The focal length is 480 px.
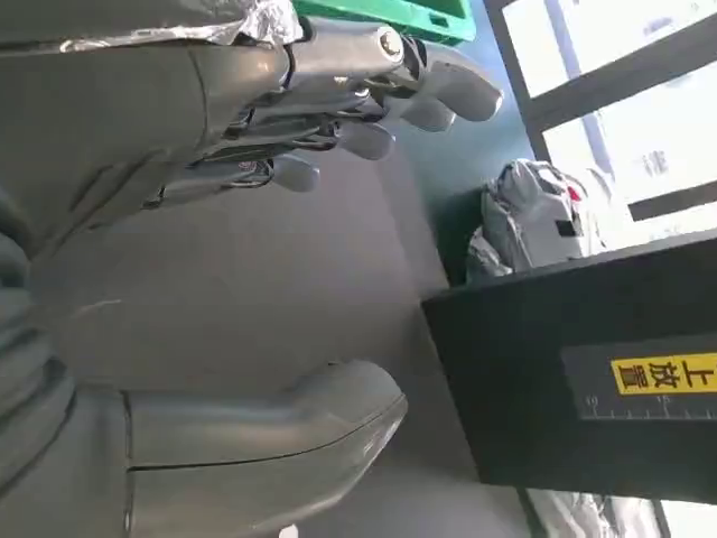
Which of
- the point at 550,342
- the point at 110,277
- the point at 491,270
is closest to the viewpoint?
the point at 110,277

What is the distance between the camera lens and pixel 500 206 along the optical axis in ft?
1.528

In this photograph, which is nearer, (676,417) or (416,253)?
(676,417)

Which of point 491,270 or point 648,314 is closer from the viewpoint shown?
point 648,314

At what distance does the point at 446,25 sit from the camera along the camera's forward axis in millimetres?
324

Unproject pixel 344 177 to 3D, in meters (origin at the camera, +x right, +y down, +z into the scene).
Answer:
(-0.010, -0.066, 0.349)

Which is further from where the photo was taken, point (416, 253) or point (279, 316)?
point (416, 253)

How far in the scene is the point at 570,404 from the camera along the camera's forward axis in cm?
31.1

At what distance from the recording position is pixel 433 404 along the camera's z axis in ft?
1.163

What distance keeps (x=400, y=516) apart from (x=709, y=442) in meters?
0.184

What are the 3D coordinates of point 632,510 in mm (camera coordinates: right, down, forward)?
(254, 224, 437)

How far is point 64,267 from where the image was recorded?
19.7 cm

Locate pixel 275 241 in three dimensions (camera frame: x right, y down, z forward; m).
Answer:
(-0.049, -0.016, 0.283)

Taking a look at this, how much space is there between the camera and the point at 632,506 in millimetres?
435

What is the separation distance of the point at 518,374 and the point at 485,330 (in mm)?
38

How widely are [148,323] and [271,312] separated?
0.069 metres

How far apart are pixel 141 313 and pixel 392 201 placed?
0.733ft

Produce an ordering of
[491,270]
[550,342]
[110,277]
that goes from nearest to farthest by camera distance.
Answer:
[110,277]
[550,342]
[491,270]

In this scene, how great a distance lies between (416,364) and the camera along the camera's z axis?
35.3 centimetres

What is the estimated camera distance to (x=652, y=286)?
0.868ft

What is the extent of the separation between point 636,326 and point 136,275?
0.270m

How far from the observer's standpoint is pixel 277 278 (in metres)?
0.277

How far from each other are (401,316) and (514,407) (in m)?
0.103
